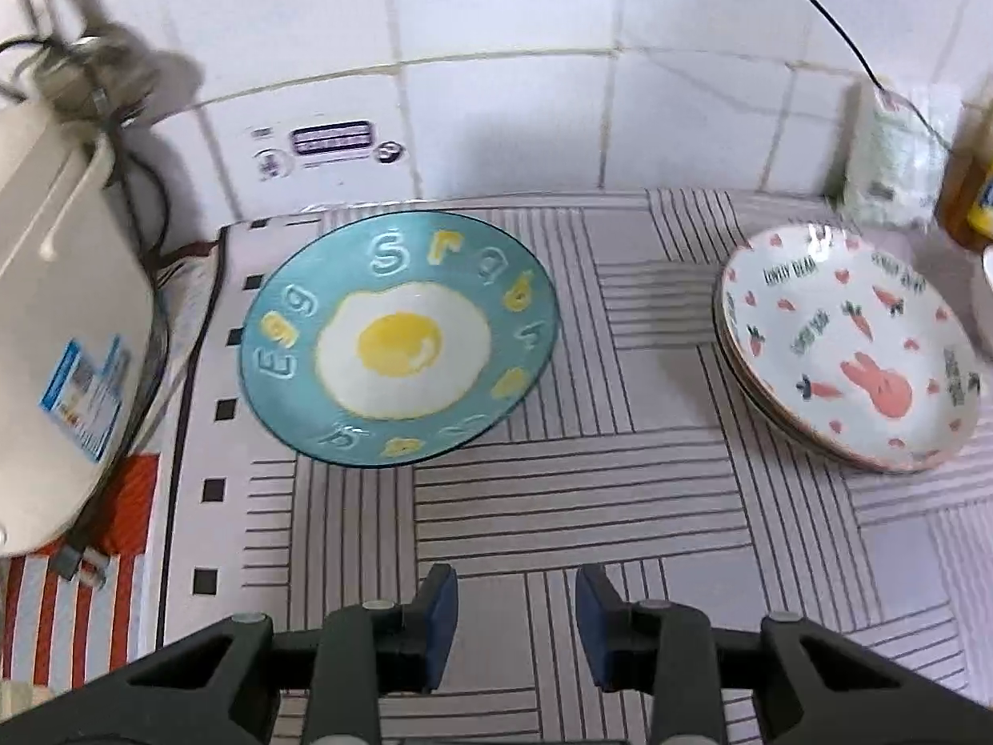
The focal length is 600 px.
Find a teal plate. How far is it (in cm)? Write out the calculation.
Location: (407, 329)
Edges: (244, 389), (552, 286)
Apparent size = √((552 - 244)² + (389 - 286)²) = 325 px
Real size ≈ 19.8 cm
Depth = focal length · real size / apparent size = 600 · 19.8 / 325 = 36.6 cm
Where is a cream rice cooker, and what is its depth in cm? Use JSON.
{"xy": [7, 297], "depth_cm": 20.6}
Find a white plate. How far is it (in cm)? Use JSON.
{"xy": [847, 340], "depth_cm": 35.8}
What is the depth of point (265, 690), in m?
0.08
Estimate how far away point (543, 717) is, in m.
0.26
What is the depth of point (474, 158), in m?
0.43
